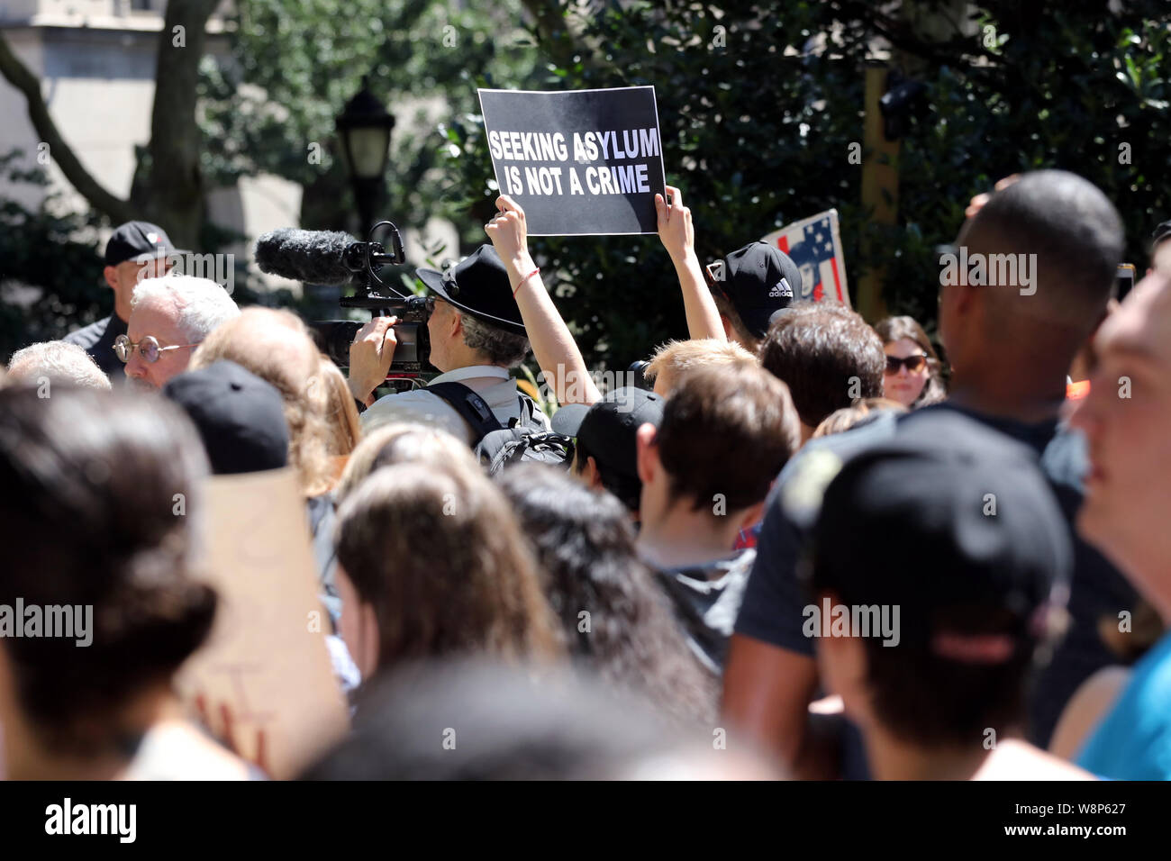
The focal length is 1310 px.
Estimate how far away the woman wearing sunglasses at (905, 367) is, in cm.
455.1
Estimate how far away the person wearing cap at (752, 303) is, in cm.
418.0
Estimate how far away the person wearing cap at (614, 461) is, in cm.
289.5
